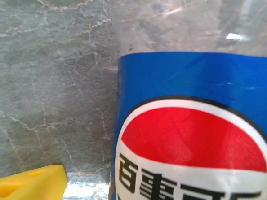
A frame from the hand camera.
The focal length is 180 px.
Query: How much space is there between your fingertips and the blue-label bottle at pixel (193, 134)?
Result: I'd put it at 54 millimetres.
